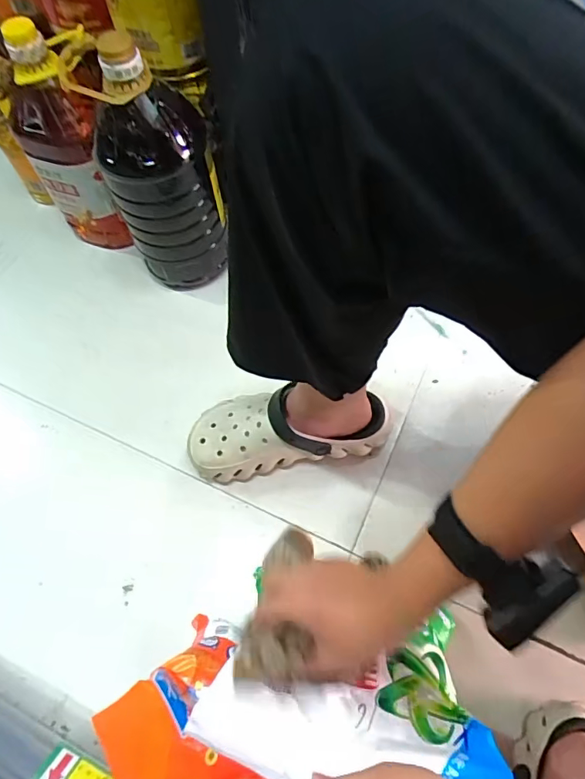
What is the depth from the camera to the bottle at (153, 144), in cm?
69.6
